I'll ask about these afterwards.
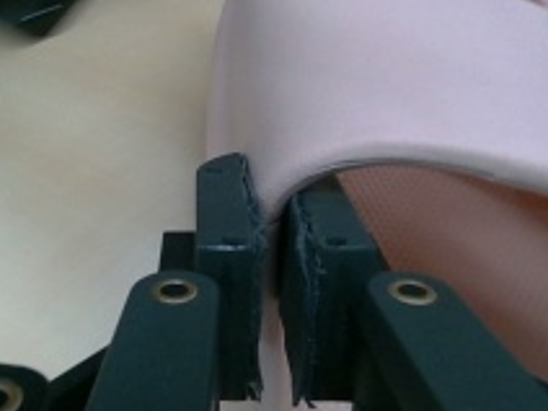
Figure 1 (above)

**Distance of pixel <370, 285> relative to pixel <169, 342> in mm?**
27mm.

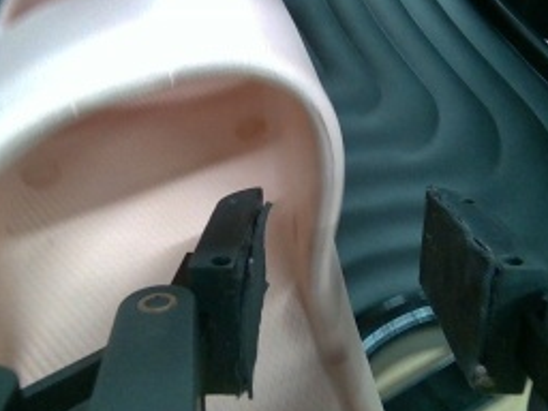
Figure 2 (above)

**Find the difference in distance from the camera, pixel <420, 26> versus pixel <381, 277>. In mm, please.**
49mm.

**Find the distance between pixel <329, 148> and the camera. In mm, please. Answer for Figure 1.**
97mm.

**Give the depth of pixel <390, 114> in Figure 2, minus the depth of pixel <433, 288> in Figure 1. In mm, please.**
124mm.

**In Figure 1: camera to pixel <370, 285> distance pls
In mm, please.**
74mm.

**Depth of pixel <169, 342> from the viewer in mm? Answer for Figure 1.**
63mm.

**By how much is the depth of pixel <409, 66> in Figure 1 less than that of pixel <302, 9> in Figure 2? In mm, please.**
101mm.

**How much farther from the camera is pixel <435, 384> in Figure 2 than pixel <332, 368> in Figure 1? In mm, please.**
155mm.

